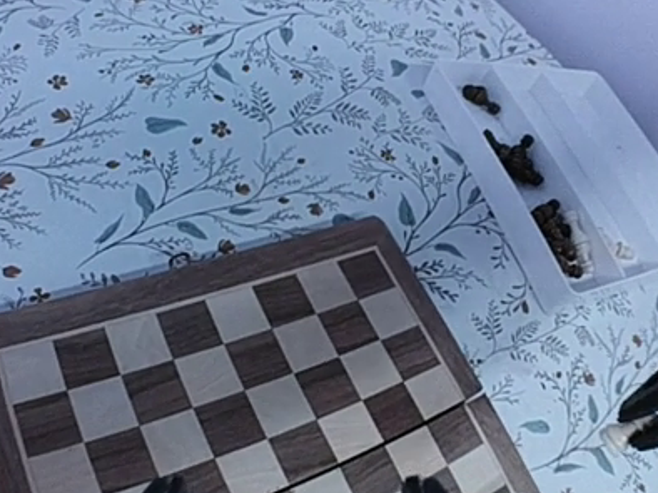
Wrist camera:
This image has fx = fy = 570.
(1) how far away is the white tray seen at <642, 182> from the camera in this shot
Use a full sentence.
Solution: Judging by eye, the white tray seen at <642, 182> is 59.4 cm from the camera.
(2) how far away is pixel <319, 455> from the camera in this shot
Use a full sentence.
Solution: Judging by eye, pixel <319, 455> is 29.6 cm from the camera.
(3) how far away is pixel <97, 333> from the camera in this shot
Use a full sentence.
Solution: Judging by eye, pixel <97, 333> is 29.3 cm from the camera.
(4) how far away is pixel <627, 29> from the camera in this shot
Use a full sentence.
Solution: Judging by eye, pixel <627, 29> is 64.8 cm from the camera.
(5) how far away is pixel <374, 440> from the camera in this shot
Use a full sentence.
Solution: Judging by eye, pixel <374, 440> is 31.0 cm from the camera.
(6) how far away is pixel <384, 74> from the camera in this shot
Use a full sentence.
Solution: Judging by eye, pixel <384, 74> is 54.2 cm from the camera.
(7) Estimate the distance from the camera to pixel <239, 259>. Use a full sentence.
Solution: The z-distance from the camera to pixel <239, 259> is 34.9 cm.
